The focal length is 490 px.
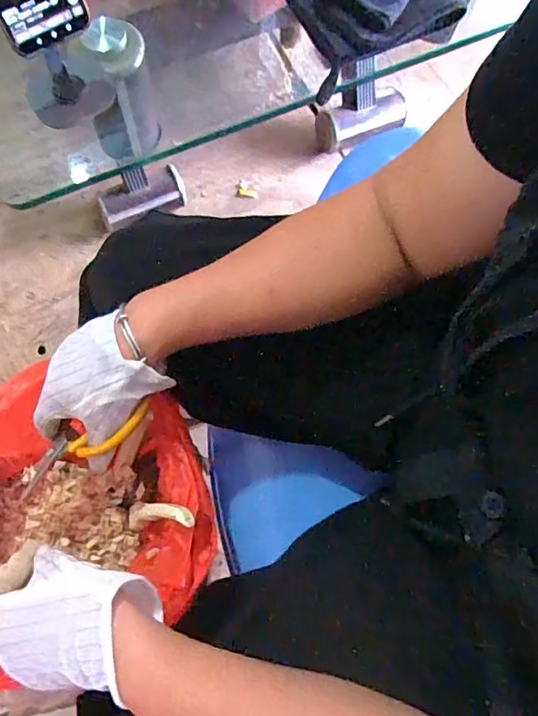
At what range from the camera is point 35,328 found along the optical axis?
2.856 feet

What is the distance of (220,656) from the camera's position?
0.334 meters

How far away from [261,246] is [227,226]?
0.088 m

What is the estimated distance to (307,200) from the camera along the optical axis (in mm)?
987

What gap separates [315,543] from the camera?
49.0 cm

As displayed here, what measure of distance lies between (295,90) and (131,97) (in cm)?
62.7

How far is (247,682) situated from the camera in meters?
0.315

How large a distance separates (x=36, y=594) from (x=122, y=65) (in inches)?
19.77

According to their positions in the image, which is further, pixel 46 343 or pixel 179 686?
pixel 46 343

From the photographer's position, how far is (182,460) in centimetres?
42.8

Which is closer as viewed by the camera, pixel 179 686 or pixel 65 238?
pixel 179 686

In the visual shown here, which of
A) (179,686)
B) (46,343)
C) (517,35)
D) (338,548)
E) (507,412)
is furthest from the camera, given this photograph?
(46,343)

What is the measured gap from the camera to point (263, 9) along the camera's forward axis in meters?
0.700

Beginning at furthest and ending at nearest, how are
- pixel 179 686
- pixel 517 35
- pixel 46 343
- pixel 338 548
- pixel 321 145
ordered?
pixel 321 145 > pixel 46 343 > pixel 338 548 > pixel 179 686 > pixel 517 35

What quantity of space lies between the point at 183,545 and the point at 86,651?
0.362 feet

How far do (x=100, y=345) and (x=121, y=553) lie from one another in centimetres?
23.2

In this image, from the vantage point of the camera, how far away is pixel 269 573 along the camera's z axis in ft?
1.583

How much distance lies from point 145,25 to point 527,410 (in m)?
0.788

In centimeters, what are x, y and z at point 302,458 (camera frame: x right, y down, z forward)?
(2.9, 10.2, 53.7)

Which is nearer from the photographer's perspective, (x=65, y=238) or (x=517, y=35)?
(x=517, y=35)

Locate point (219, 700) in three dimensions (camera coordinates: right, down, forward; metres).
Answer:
(-0.033, 0.198, 0.302)

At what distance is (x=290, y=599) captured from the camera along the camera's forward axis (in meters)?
0.469

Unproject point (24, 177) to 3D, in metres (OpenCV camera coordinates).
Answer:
(-0.487, -0.360, 0.890)
